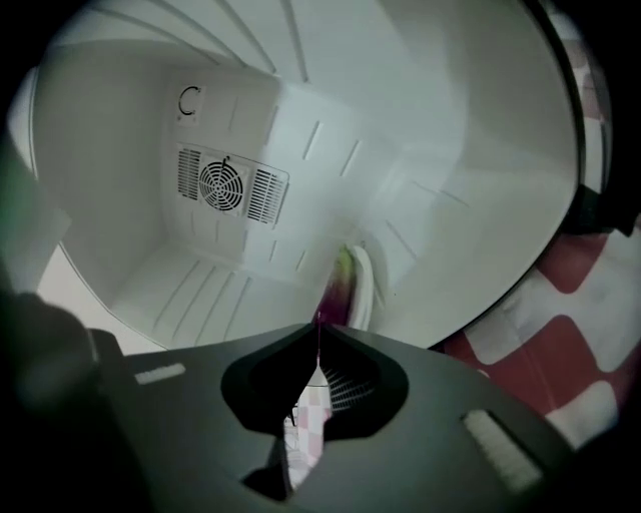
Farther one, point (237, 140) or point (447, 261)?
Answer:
That's point (237, 140).
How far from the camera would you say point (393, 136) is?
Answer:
Point (393, 136) sits about 16.9 centimetres away.
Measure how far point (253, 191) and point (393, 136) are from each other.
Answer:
The distance is about 22.7 centimetres.
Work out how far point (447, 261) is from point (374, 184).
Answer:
About 15.6 centimetres.
